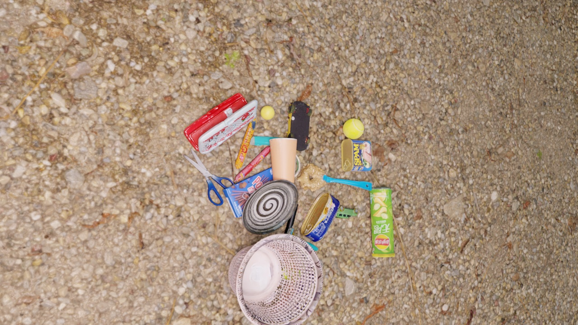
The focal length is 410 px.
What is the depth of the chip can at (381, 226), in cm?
131.2
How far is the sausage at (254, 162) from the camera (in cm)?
116.8
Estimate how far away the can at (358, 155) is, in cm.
130.4
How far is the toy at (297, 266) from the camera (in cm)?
118.7
